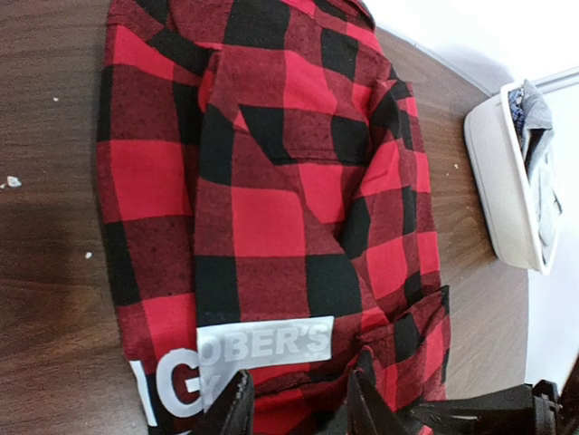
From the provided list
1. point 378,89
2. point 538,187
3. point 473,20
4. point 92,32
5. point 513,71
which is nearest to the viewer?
point 92,32

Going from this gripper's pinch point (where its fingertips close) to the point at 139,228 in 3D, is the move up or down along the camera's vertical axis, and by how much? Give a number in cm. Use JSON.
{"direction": "up", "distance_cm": 5.2}

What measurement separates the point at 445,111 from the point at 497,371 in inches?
16.13

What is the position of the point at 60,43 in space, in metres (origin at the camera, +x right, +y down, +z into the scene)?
(-0.136, -0.105, 0.116)

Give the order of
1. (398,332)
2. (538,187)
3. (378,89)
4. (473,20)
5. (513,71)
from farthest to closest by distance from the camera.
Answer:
(513,71), (538,187), (473,20), (378,89), (398,332)

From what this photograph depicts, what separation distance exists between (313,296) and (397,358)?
81mm

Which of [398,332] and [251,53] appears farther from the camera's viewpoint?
[398,332]

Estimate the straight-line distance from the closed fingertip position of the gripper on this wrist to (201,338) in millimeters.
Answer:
64

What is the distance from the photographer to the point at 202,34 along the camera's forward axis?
14.5 cm

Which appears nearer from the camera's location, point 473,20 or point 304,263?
point 304,263

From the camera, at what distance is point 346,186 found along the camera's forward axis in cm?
21.2

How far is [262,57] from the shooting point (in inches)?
6.57

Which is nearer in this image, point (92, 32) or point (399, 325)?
point (92, 32)

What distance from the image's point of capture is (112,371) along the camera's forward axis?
4.82 inches

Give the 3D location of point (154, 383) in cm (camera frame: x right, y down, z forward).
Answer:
(-7.0, 7.7, 12.4)

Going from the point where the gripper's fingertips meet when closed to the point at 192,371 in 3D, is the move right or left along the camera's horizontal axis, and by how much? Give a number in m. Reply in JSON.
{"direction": "left", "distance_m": 0.054}

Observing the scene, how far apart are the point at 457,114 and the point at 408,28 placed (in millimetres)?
135

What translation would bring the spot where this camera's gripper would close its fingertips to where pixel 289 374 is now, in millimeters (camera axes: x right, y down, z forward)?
(-6, 29, 63)

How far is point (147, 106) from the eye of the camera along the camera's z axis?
0.128m

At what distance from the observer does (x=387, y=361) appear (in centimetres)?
18.2

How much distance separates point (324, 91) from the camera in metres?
0.196

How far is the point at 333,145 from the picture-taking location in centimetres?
20.7

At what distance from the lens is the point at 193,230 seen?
5.55 inches

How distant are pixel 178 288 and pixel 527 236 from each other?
1.276ft

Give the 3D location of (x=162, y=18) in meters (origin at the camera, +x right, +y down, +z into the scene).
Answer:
(-0.076, -0.117, 0.132)

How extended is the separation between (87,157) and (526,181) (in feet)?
1.353

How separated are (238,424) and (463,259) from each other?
33.1 centimetres
